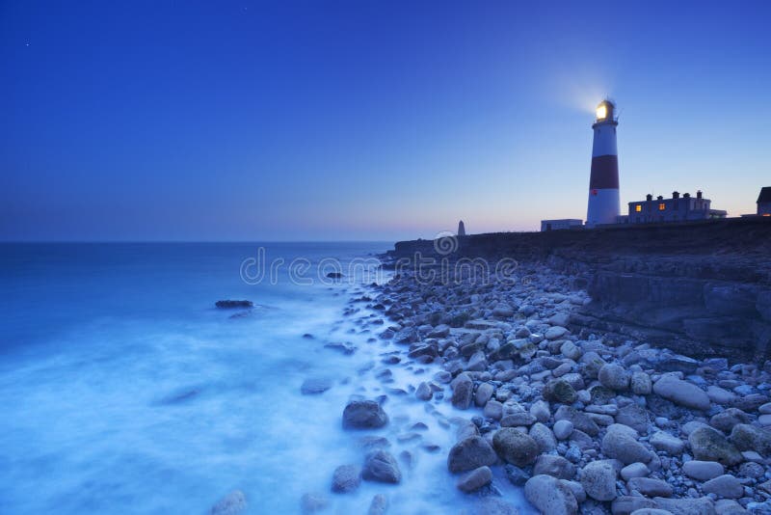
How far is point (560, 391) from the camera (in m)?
3.62
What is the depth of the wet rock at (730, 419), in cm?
287.9
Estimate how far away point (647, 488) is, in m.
2.43
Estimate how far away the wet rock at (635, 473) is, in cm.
257.8
